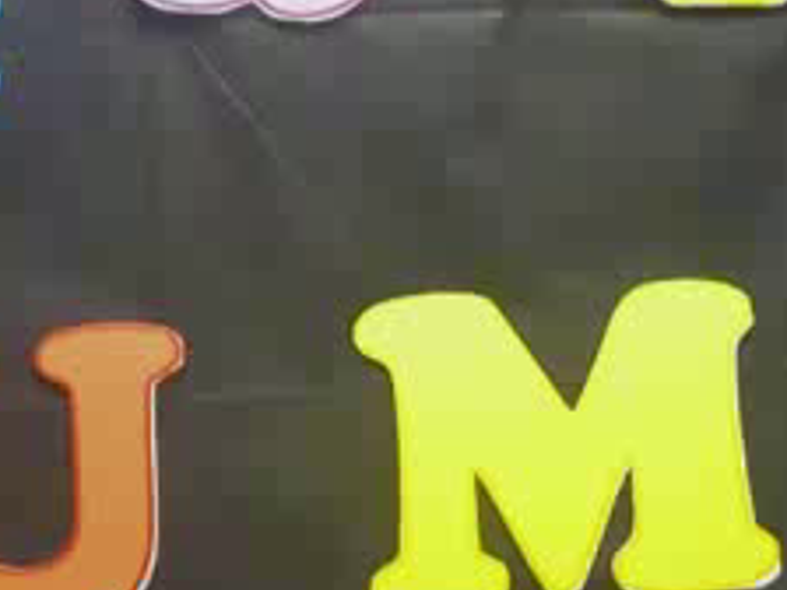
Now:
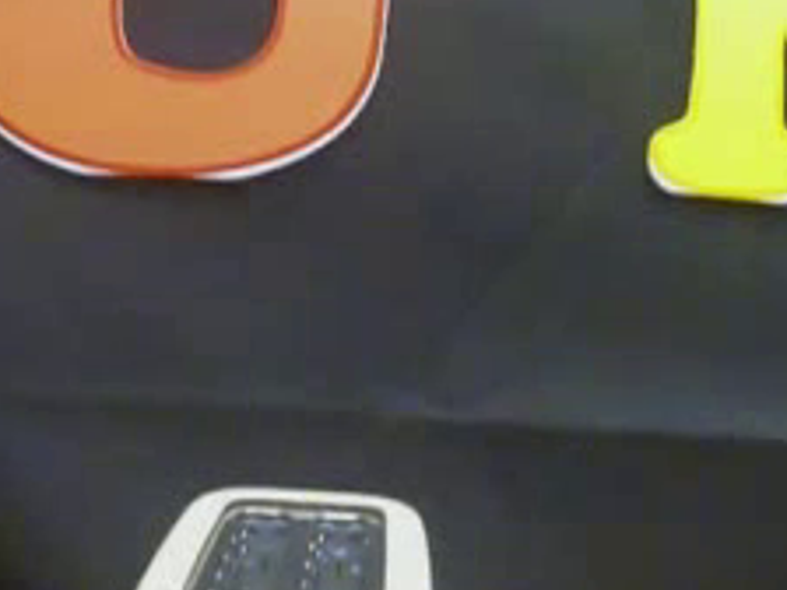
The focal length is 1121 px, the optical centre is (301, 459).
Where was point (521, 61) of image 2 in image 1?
[264, 530]
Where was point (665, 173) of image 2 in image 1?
out of view
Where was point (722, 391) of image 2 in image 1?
out of view
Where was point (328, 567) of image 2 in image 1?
out of view
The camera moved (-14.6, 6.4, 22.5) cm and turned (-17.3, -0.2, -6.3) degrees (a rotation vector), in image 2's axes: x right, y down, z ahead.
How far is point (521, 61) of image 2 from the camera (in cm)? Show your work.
In image 1: (264, 530)
Lens distortion: too large to triangulate
Depth by eye ≈ 60.0 cm
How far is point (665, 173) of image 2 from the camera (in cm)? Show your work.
In image 1: out of view, so can't triangulate
Depth by eye ≈ 61.5 cm
